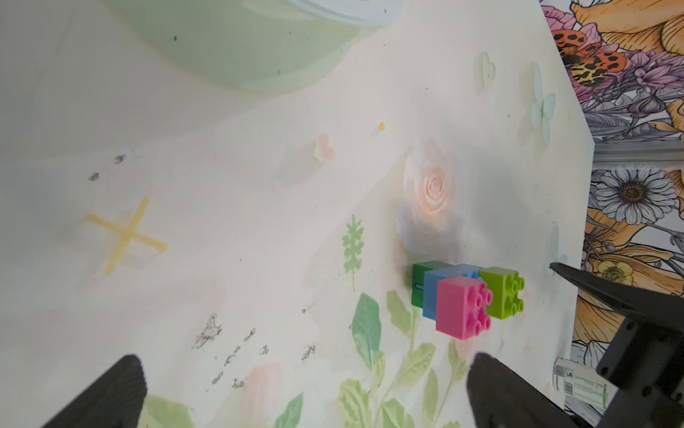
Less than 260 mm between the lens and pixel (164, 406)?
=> Yes
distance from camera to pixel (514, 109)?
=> 432 mm
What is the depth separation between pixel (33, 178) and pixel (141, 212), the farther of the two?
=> 26 mm
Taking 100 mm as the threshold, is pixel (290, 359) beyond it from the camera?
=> Yes
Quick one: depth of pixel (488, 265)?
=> 397 mm
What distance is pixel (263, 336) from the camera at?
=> 184 mm
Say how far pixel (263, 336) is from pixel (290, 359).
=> 26 mm
